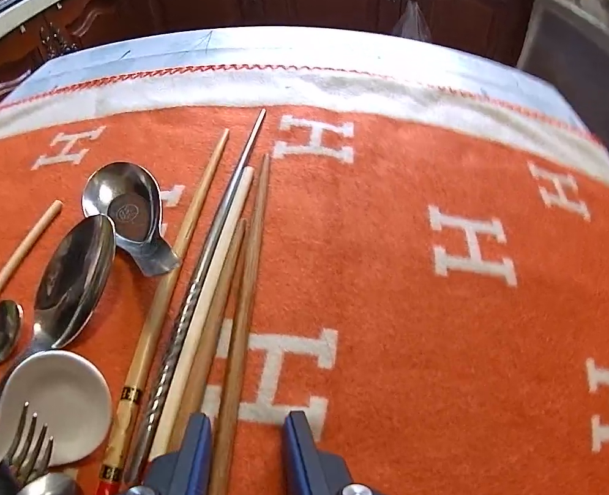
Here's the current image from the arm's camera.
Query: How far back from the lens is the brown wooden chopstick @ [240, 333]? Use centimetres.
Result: approximately 13.8 centimetres
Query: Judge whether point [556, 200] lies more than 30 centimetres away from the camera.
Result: no
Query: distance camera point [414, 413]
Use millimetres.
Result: approximately 124 millimetres
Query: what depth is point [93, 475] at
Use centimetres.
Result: approximately 9.9 centimetres
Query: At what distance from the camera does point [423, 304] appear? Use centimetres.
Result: approximately 15.4 centimetres
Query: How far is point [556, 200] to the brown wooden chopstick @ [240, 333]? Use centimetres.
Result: approximately 22.2 centimetres
